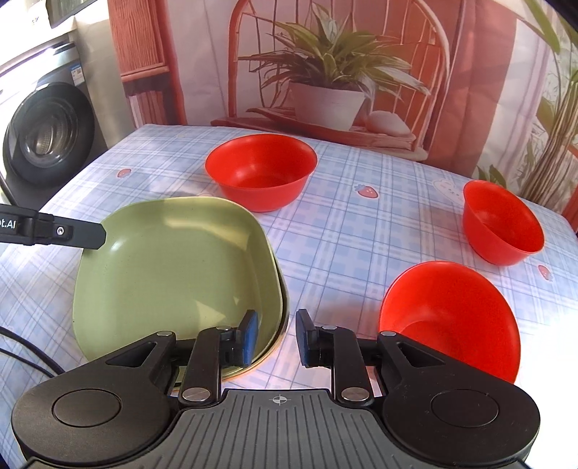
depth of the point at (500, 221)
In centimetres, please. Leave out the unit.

25.2

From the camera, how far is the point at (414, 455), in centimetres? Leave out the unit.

3.6

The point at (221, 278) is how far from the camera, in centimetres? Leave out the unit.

18.1

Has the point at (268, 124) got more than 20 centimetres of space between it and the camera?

Yep

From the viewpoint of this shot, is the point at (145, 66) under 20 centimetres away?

Nope

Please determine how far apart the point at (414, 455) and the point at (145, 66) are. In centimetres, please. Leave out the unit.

72.3

